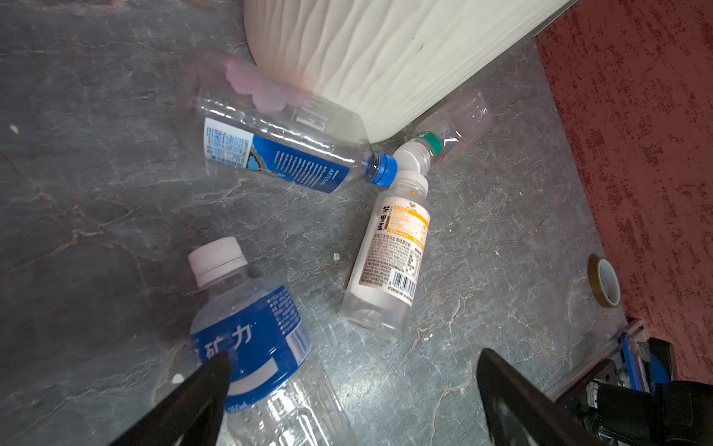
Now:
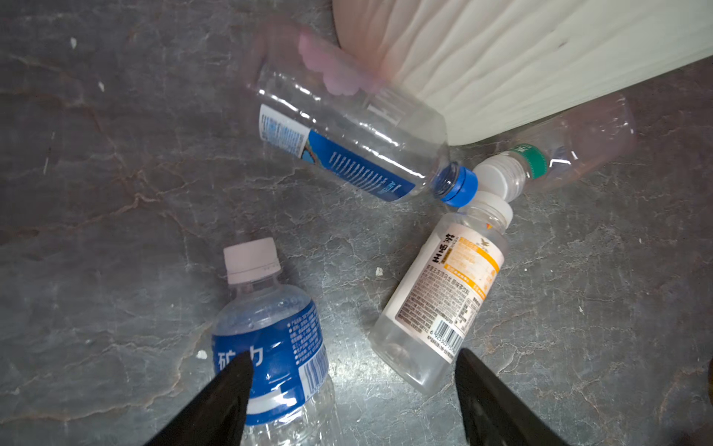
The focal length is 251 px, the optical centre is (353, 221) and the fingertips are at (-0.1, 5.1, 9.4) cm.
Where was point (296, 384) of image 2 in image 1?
[286, 350]
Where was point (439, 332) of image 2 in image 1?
[396, 281]
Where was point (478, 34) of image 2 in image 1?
[368, 47]
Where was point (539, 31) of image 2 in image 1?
[406, 39]
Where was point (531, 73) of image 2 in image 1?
[409, 70]
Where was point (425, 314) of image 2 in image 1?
[382, 271]
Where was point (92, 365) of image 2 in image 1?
[43, 429]
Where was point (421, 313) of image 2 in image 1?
[379, 271]
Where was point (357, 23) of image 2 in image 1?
[274, 54]
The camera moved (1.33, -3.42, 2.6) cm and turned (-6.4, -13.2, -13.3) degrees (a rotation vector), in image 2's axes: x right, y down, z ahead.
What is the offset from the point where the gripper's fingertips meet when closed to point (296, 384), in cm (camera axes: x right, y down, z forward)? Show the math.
In image 1: (286, 350)
Lens distortion: small
Corrected for the turn = (286, 350) rotated by (6.4, 13.2, 13.3) degrees = (324, 301)
Disparity in y = 301 - 384 = -83 px
Pixels from centre = 301 - 221 = 80 px
Depth = (focal length × move down - pixels from centre × move ahead) / disparity = (251 × (-3.42) - 80 × 2.6) / (-83) = (-858.42 - 208) / (-83) = -1066.42 / (-83) = 12.8 cm
Right of the camera ≈ -2.9 cm
Down from the camera ≈ 7.7 cm
Offset = (right, down, depth) - fingertips = (-2.9, 7.7, 12.8) - (-0.1, 5.1, 9.4) = (-2.8, 2.6, 3.4) cm
Would the fingertips close on that exact spot? no
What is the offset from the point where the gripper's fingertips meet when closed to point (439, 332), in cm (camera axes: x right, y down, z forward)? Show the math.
In image 1: (396, 281)
Lens distortion: small
Corrected for the turn = (396, 281) rotated by (6.4, 13.2, 13.3) degrees = (444, 270)
Disparity in y = 270 - 332 = -62 px
Pixels from centre = 270 - 221 = 49 px
Depth = (focal length × move down - pixels from centre × move ahead) / disparity = (251 × (-3.42) - 49 × 2.6) / (-62) = (-858.42 - 127.4) / (-62) = -985.82 / (-62) = 15.9 cm
Right of the camera ≈ 5.5 cm
Down from the camera ≈ 6.6 cm
Offset = (right, down, depth) - fingertips = (5.5, 6.6, 15.9) - (-0.1, 5.1, 9.4) = (5.6, 1.5, 6.5) cm
Would the fingertips close on that exact spot? no
